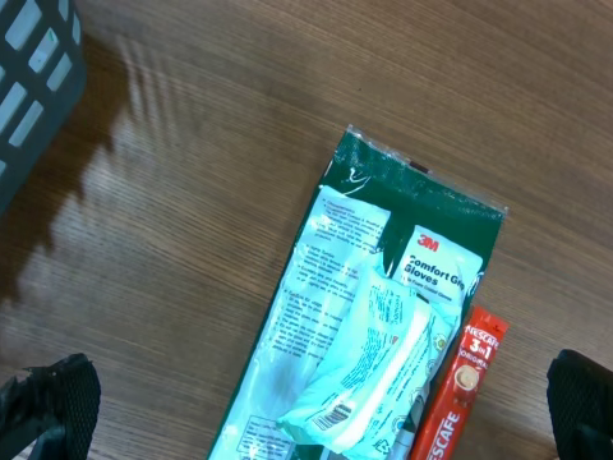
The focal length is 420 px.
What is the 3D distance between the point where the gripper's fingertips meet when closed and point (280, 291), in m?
0.18

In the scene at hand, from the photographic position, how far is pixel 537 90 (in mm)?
344

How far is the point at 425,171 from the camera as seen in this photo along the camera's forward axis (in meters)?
0.31

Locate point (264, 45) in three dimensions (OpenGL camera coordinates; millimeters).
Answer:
(-31, 139, -315)

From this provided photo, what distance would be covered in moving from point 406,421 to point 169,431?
0.15 m

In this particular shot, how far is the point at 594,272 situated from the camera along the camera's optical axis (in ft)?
1.07

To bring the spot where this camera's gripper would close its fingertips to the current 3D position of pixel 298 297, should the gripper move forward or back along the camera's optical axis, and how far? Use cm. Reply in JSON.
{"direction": "forward", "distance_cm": 18.1}

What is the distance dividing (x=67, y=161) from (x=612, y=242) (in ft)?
1.39

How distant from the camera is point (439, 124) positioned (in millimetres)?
326

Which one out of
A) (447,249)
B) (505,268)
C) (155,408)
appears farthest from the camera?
(505,268)

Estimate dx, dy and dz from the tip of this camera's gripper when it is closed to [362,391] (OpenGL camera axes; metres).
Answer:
(0.028, -0.061, -0.147)

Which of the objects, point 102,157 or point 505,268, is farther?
point 505,268

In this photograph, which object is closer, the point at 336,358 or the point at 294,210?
the point at 336,358

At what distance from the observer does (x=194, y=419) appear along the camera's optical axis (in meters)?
0.27

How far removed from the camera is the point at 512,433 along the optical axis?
11.73 inches

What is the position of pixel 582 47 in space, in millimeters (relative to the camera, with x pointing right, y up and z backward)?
(250, 165, -357)

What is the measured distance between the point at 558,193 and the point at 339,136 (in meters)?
0.19

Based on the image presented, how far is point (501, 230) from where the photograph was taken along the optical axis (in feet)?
1.05

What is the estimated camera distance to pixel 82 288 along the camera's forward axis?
0.897 feet

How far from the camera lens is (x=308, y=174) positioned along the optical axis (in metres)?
0.30

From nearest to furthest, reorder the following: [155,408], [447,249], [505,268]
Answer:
[155,408]
[447,249]
[505,268]

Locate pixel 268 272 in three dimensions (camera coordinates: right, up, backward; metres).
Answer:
(-0.026, -0.030, -0.291)

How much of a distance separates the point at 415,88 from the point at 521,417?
10.51 inches

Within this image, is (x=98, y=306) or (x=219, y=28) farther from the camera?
(x=219, y=28)

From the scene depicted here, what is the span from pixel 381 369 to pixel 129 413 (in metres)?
0.16

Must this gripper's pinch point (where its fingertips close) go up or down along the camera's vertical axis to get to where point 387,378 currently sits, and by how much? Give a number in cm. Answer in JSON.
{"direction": "down", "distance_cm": 5.5}

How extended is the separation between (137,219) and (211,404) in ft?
0.43
